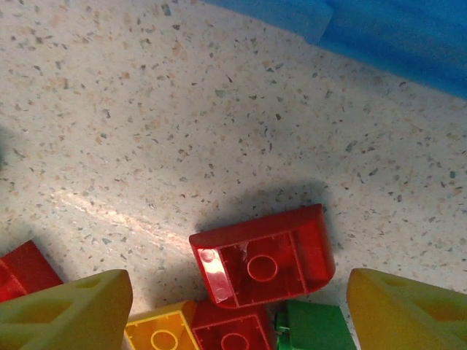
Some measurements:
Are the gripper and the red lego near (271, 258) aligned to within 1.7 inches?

Yep

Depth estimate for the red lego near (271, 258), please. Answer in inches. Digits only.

4.8

